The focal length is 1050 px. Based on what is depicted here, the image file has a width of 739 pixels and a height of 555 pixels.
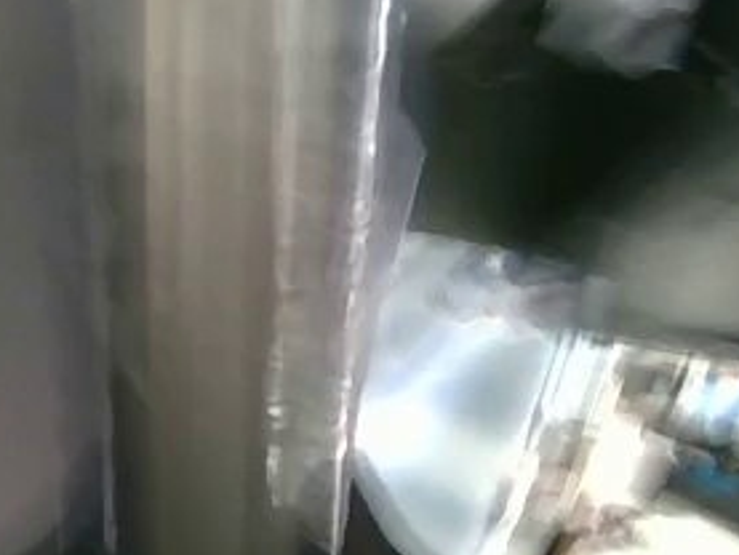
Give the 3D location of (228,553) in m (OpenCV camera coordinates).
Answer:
(-0.012, 0.023, 0.086)

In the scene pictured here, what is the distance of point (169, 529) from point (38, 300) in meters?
0.090

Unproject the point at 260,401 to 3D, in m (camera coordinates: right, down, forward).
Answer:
(-0.009, 0.010, 0.082)

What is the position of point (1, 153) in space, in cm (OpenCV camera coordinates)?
(-5.2, -1.8, 14.4)

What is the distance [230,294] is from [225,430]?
1.2cm

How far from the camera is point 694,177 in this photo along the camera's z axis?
0.172m

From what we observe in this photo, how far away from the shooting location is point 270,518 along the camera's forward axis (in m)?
0.087

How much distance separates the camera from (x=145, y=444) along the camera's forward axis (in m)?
0.082

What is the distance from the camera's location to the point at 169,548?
0.086 m

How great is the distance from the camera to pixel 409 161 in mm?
250

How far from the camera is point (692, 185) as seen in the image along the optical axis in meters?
0.172

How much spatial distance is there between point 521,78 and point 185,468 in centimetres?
18.7

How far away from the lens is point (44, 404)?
0.582 ft

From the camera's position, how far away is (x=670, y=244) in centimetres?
17.3

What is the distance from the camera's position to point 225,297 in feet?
0.255
